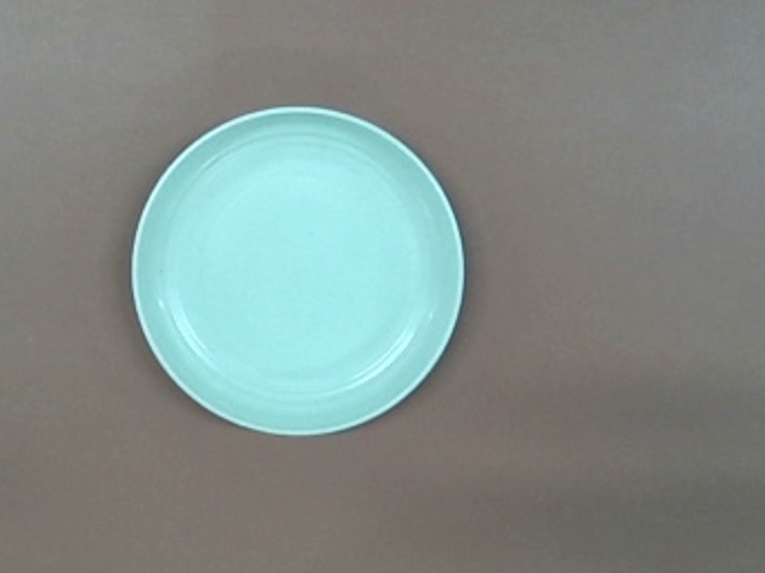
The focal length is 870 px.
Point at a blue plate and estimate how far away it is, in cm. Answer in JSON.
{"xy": [299, 264], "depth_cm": 53.6}
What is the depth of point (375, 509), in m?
0.564
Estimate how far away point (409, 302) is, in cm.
53.4
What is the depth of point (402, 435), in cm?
55.6
